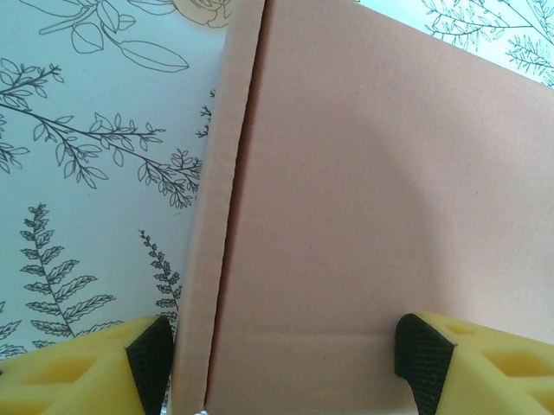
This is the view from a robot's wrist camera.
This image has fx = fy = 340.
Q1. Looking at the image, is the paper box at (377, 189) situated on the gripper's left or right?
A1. right

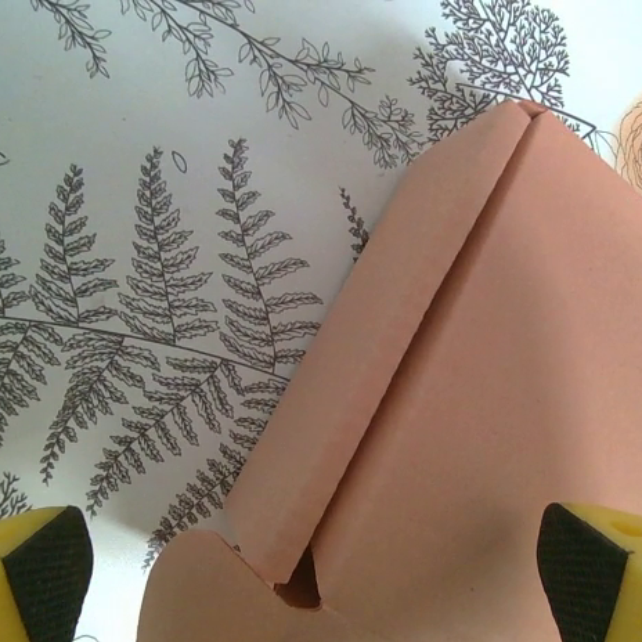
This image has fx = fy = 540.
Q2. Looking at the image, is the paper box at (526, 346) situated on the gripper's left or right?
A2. right

